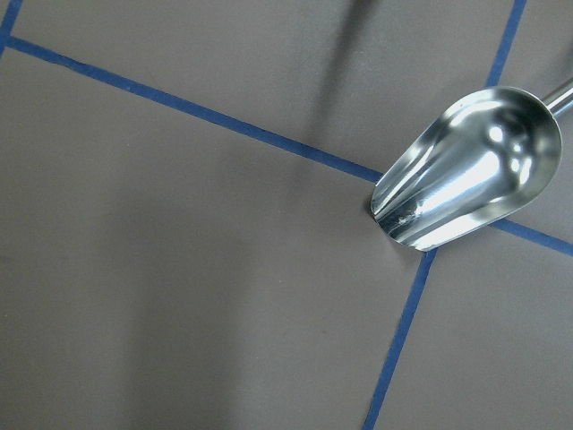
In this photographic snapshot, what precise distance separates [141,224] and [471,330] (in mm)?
293

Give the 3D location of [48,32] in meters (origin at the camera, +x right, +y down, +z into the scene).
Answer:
(-0.200, -0.151, 0.345)

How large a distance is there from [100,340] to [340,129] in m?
0.27

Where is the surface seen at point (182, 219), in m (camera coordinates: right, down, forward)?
(-0.088, 0.005, 0.347)

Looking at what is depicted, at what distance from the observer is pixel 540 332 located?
0.35 metres

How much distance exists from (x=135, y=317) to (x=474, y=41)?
1.215 ft

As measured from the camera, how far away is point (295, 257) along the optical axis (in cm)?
34.9

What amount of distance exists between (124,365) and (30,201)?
0.16 m

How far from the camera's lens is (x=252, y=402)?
0.35 metres

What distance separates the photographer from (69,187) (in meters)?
0.34

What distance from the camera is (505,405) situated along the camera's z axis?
1.157ft

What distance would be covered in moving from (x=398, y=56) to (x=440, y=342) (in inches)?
9.68

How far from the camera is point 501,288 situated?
0.35m

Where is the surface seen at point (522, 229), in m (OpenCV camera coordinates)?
(0.201, 0.014, 0.354)

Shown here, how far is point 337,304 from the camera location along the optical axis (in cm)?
35.0

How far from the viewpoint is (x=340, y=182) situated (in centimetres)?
35.1

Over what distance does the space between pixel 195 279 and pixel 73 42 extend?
0.733 feet

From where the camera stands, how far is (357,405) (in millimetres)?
349
